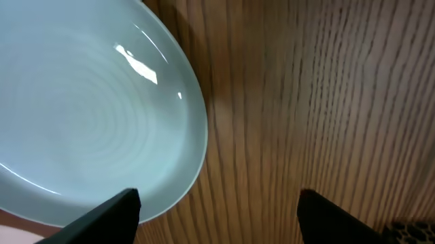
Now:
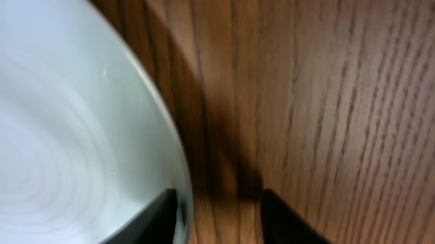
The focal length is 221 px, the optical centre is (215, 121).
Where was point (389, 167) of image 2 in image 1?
[327, 109]
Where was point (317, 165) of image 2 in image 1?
[283, 109]
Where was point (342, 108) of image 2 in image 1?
[295, 71]
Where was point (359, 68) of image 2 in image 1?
[304, 46]
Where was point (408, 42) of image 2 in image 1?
[330, 30]
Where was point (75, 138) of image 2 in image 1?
[129, 95]
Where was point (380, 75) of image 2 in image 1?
[316, 50]
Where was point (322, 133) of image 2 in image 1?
[284, 88]
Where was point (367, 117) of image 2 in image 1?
[311, 76]
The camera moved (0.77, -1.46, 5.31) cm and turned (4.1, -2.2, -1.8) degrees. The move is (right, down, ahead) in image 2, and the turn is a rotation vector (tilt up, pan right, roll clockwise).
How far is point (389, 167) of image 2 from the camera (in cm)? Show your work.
Match in image 1: (327, 109)
Lens distortion: small
Corrected for the turn = (327, 109) rotated by (-4.1, 2.2, 1.8) degrees = (338, 128)
Disparity in x = 338 - 389 = -51 px
Pixels from centre = 338 - 215 = 123 px
Depth = (focal length * move right - pixels from centre * move ahead) / disparity = (221 * 0.77 - 123 * 5.31) / (-51) = (170.17 - 653.13) / (-51) = -482.96 / (-51) = 9.5 cm
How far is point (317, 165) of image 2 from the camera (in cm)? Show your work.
Match in image 1: (283, 109)
Lens distortion: small
Corrected for the turn = (283, 109) rotated by (-4.1, 2.2, 1.8) degrees = (292, 127)
Disparity in y = 127 - 165 = -38 px
Pixels from centre = 127 - 121 = 6 px
Depth = (focal length * move down - pixels from centre * move ahead) / disparity = (221 * (-1.46) - 6 * 5.31) / (-38) = (-322.66 - 31.86) / (-38) = -354.52 / (-38) = 9.3 cm
